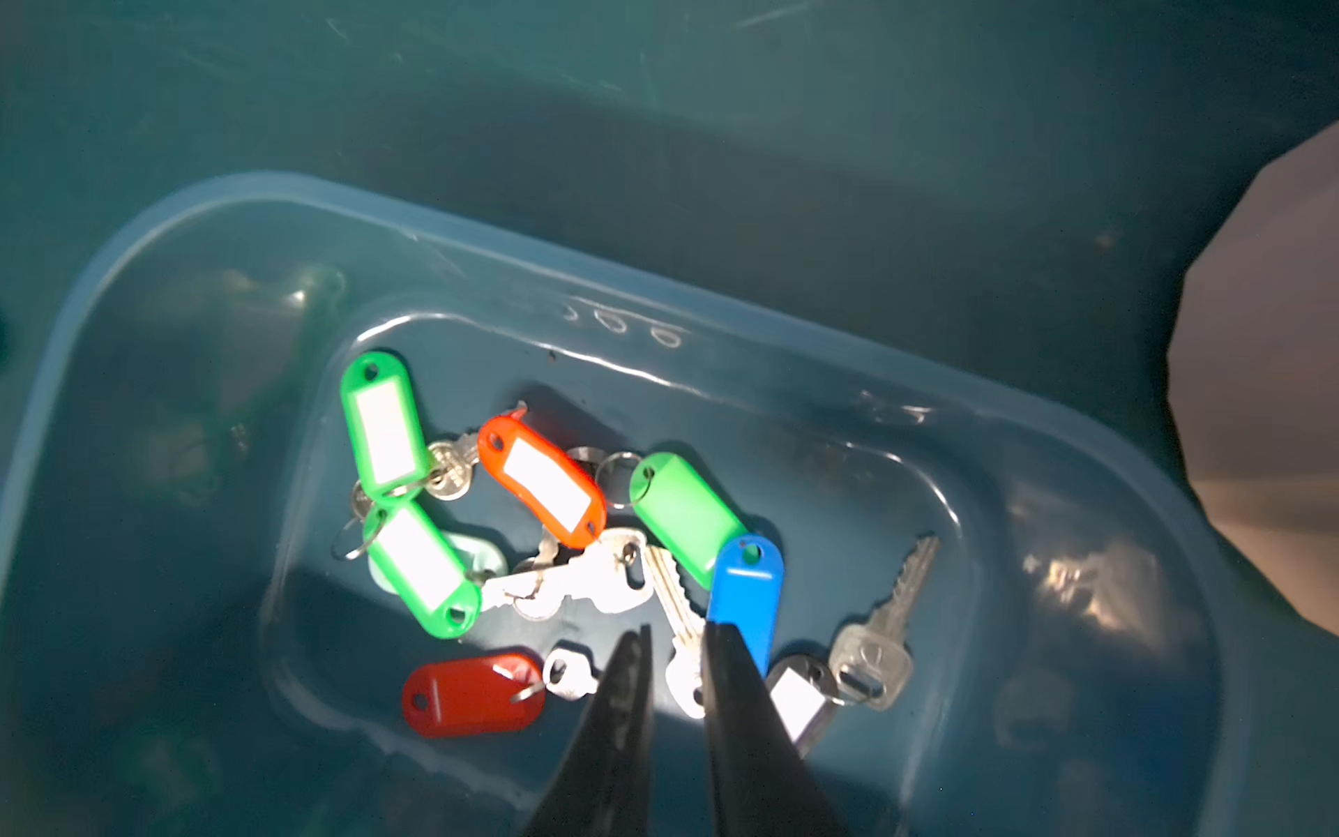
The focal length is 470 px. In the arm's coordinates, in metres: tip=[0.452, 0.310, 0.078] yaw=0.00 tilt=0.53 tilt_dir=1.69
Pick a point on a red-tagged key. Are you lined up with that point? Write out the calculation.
Red-tagged key: pixel (476, 695)
Spot straight below the gripper: (695, 587)
Offset right in the image ≈ -0.072 m
Offset up in the image ≈ -0.033 m
Image right, in the arm's axes = (cos(yaw), sin(yaw)) = (cos(0.00), sin(0.00)) = (1.000, 0.000)
Image up, in the arm's axes = (-sin(yaw), cos(yaw)) = (0.000, 1.000)
Move = offset right × image right + offset up × image up = -0.072 × (1.000, 0.000) + (-0.033) × (0.000, 1.000) = (-0.072, -0.033) m
New position = tip + move = (0.452, 0.310) + (-0.072, -0.033) = (0.380, 0.277) m
Distance to move = √((-0.072)² + (-0.033)²) = 0.079 m
Lined up (within 0.02 m)? 0.079 ≥ 0.02, so no
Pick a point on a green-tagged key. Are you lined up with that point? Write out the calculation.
Green-tagged key: pixel (681, 510)
Spot straight below the gripper: (695, 587)
Offset right in the image ≈ -0.005 m
Offset up in the image ≈ 0.024 m
Image right, in the arm's axes = (cos(yaw), sin(yaw)) = (cos(0.00), sin(0.00)) = (1.000, 0.000)
Image up, in the arm's axes = (-sin(yaw), cos(yaw)) = (0.000, 1.000)
Move = offset right × image right + offset up × image up = -0.005 × (1.000, 0.000) + 0.024 × (0.000, 1.000) = (-0.005, 0.024) m
New position = tip + move = (0.452, 0.310) + (-0.005, 0.024) = (0.447, 0.334) m
Distance to move = √((-0.005)² + 0.024²) = 0.025 m
Lined up (within 0.02 m)? 0.025 ≥ 0.02, so no
